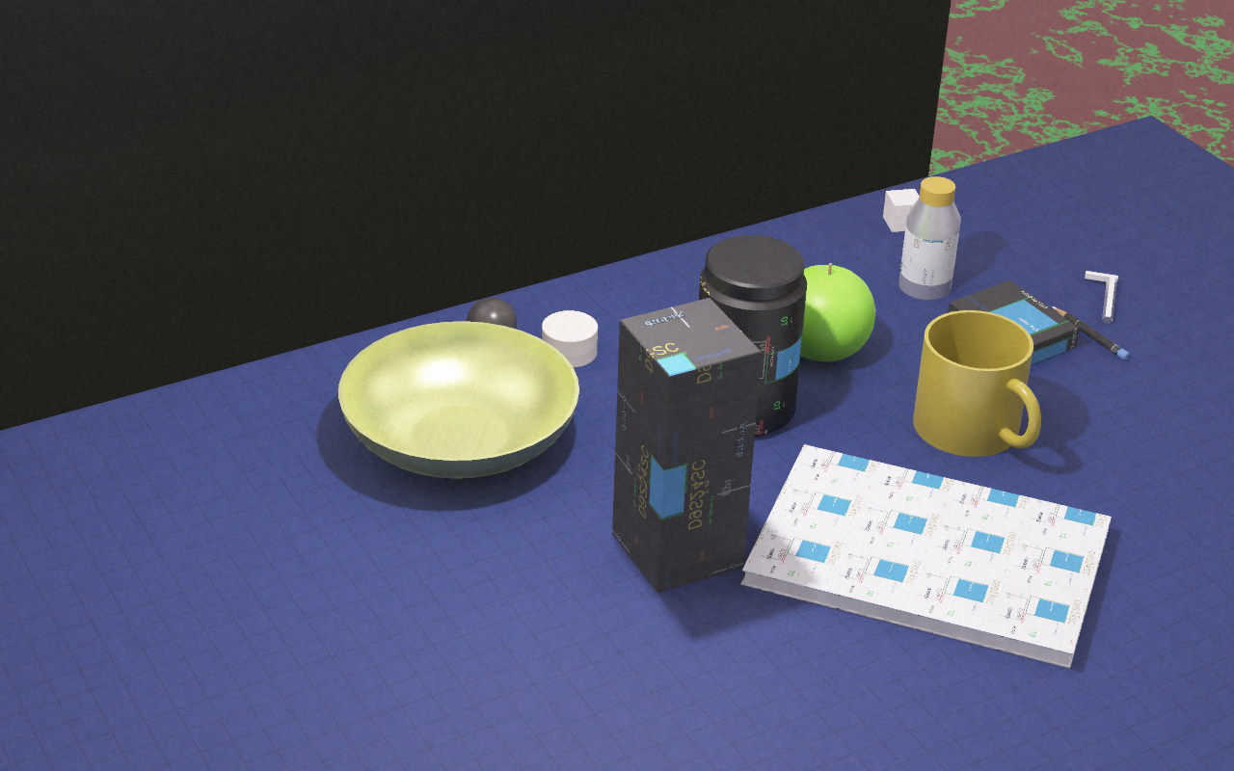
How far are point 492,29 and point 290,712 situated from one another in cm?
93.0

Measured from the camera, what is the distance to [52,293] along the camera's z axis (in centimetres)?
206.9

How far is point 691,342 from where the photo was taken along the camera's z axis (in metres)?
1.477

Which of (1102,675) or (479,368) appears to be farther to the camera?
(479,368)

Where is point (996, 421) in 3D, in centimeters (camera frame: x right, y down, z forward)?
(30.1, 2.9, 168.7)

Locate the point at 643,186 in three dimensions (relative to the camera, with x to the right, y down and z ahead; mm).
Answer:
(30, -222, 2375)

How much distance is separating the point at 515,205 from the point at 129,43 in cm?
48.8

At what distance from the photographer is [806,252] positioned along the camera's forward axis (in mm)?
1953

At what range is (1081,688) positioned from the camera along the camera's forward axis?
58.55 inches

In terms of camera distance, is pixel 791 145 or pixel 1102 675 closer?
pixel 1102 675

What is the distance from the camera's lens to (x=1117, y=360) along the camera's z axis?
1.822m

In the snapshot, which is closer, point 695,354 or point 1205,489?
point 695,354

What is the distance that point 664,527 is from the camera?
152.2 centimetres

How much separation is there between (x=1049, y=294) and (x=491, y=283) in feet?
2.236

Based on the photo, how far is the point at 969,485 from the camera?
1.651 m

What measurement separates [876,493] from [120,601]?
22.51 inches

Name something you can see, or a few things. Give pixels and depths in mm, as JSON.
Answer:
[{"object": "bottle", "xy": [930, 241], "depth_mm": 1857}, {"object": "box", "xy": [684, 442], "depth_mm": 1485}]

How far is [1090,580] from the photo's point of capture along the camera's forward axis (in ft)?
5.122
